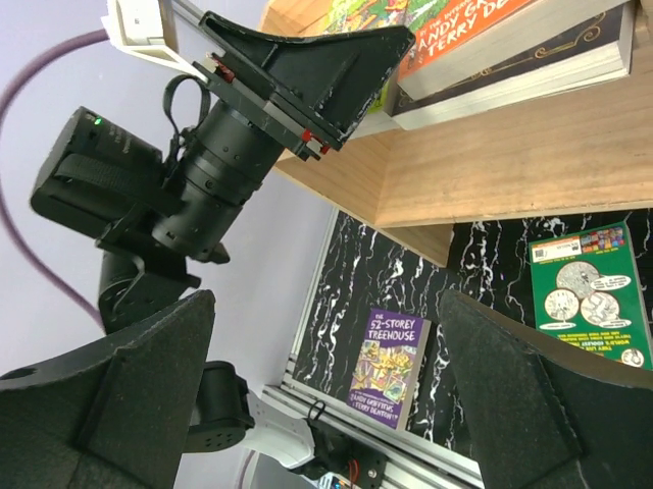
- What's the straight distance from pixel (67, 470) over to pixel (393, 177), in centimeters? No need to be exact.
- 59 cm
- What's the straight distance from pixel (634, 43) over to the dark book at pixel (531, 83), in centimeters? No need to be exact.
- 6 cm
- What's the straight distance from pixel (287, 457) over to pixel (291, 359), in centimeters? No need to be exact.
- 37 cm
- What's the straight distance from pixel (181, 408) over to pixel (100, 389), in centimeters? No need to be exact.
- 4 cm
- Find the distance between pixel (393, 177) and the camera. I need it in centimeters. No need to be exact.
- 62 cm, roughly.
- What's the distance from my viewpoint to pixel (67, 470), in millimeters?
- That's 70 mm.
